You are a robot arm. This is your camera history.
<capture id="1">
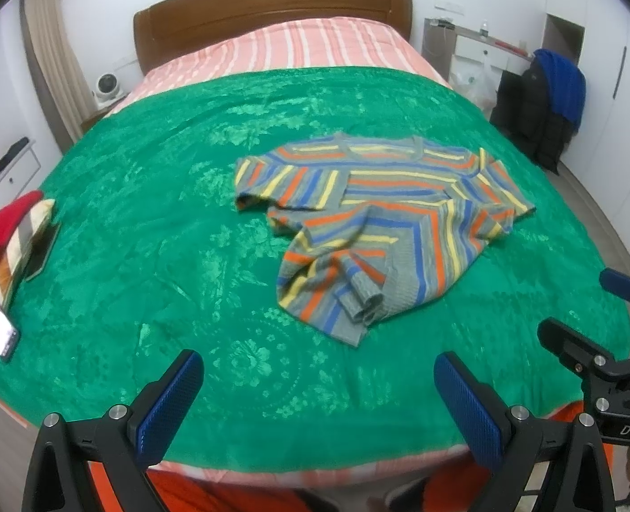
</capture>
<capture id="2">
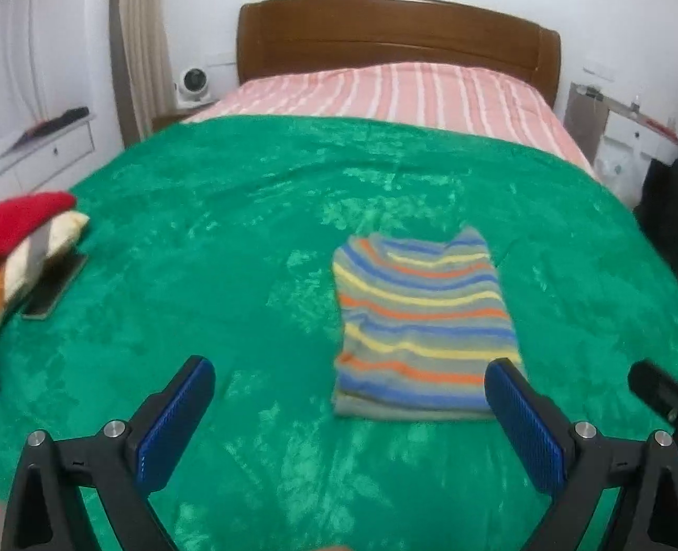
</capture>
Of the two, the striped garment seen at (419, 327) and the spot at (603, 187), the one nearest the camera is the striped garment seen at (419, 327).
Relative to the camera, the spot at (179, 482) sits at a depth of 7.6 inches.
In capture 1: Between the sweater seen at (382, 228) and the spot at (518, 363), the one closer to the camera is the spot at (518, 363).
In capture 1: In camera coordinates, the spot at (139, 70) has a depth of 52.4 inches.
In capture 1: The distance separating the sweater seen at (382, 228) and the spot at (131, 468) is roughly 13.6 inches.
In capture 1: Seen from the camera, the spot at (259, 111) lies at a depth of 24.4 inches.
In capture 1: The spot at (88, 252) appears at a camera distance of 13.8 inches.
